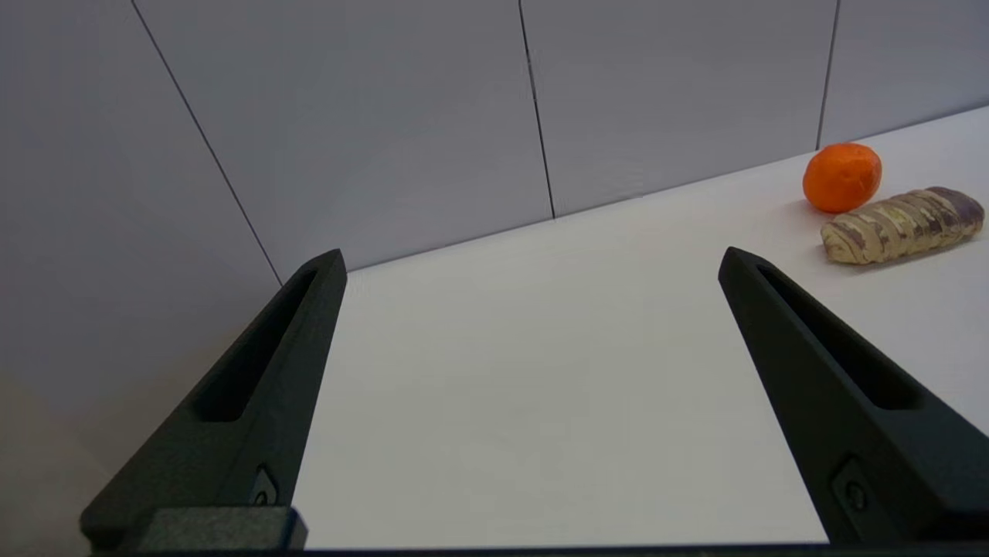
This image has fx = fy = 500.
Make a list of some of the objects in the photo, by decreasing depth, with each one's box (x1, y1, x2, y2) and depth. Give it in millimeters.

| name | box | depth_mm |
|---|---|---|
| orange fruit | [803, 143, 882, 213] | 548 |
| brown striped taro root | [821, 187, 984, 265] | 480 |

